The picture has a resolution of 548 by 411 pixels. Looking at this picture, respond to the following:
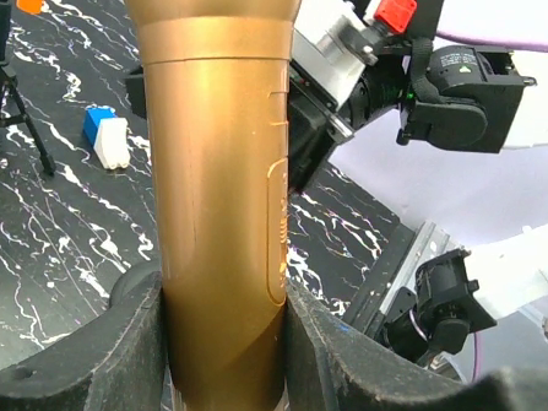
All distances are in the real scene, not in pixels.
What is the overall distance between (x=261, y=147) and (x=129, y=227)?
466 mm

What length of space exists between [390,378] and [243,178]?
54 mm

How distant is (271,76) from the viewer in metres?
0.108

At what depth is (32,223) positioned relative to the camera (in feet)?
1.601

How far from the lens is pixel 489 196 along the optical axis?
778 mm

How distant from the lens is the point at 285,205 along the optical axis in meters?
0.121

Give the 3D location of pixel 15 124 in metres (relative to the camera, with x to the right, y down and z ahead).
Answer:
(-0.318, -0.100, 0.568)

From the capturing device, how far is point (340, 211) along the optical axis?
2.473 feet

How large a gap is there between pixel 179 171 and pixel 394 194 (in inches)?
29.93

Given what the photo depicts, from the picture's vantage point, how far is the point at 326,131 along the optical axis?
12.08 inches

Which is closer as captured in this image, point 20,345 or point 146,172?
point 20,345

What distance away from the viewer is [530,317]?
0.802m

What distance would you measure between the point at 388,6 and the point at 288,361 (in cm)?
25.0

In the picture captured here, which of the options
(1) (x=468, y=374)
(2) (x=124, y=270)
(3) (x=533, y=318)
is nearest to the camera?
(2) (x=124, y=270)

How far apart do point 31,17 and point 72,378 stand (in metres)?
0.812

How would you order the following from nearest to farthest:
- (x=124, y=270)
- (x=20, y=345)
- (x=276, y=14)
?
(x=276, y=14), (x=20, y=345), (x=124, y=270)

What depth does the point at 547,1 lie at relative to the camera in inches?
24.81

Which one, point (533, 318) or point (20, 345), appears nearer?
point (20, 345)

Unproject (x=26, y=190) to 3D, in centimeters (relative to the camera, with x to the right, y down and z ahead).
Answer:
(-27.5, -1.7, 51.1)

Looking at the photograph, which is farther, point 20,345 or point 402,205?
point 402,205

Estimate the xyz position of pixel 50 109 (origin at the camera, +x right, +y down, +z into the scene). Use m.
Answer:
(-0.294, -0.127, 0.615)

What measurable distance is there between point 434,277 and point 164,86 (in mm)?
488

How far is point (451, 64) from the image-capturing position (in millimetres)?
372
